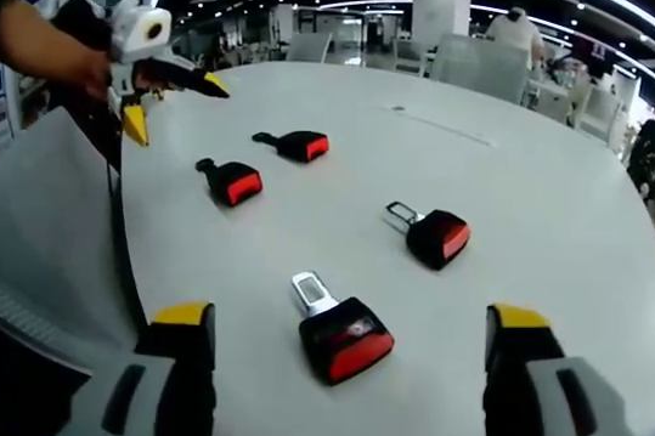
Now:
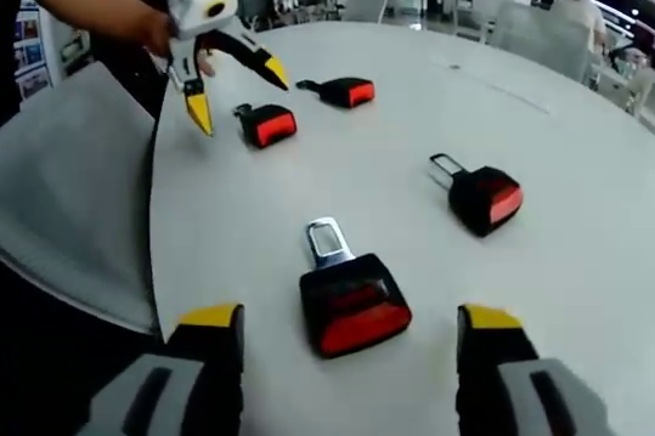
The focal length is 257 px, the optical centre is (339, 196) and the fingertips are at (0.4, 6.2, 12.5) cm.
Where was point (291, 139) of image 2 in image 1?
[258, 196]
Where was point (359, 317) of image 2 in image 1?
[353, 348]
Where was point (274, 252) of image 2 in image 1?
[265, 304]
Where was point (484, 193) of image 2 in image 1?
[437, 235]
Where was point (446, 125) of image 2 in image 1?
[395, 170]
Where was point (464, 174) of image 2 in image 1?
[418, 219]
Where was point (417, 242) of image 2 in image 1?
[384, 282]
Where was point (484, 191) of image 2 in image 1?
[436, 233]
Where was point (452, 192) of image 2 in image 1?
[409, 236]
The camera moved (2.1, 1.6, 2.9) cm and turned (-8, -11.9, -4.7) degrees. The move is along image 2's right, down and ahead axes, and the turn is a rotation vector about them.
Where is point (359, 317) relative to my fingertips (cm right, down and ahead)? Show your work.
Same point in image 1: (353, 348)
Lens distortion: noticeable, but triangulation still works here
Without the rotation = (353, 348) rotated by (8, 11.9, 4.7) degrees = (394, 309)
Disparity in x = 394 - 359 = 35 px
Pixels from centre = 394 - 339 = 55 px
Depth = (focal length * move right - pixels from centre * move ahead) / disparity = (257 * 2.1 - 55 * 2.9) / 35 = (539.7 - 159.5) / 35 = 380.2 / 35 = 10.9 cm
Right of the camera ~ 0.9 cm
Down from the camera ~ 5.6 cm
From the fingertips = (right, down, depth) - fingertips = (0.9, 5.6, 10.9) - (0.4, 6.2, 12.5) = (0.5, -0.6, -1.6) cm
Between the fingers? yes
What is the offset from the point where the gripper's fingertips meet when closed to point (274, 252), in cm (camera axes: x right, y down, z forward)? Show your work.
Same point in image 1: (265, 304)
Lens distortion: too large to triangulate
Estimated depth ~ 17.2 cm
Right of the camera ~ -4.6 cm
Down from the camera ~ 3.9 cm
From the fingertips = (right, down, depth) - fingertips = (-4.6, 3.9, 17.2) - (0.4, 6.2, 12.5) = (-5.0, -2.3, 4.7) cm
Between the fingers? no
